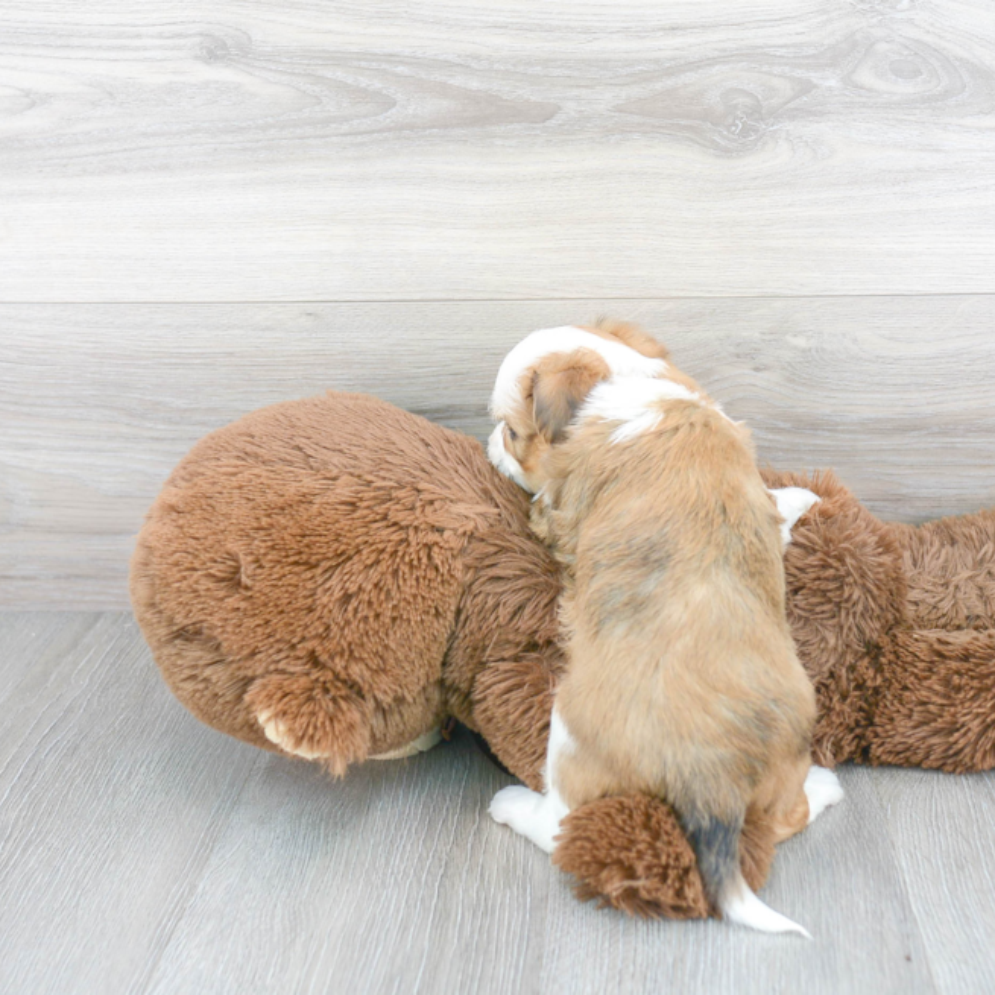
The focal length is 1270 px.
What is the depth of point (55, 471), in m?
0.801
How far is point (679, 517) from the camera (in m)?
0.588
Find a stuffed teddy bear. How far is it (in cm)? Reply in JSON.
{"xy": [887, 631], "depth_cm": 68.9}
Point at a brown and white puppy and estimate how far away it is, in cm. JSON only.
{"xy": [658, 605], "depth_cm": 57.6}
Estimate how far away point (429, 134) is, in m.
0.711
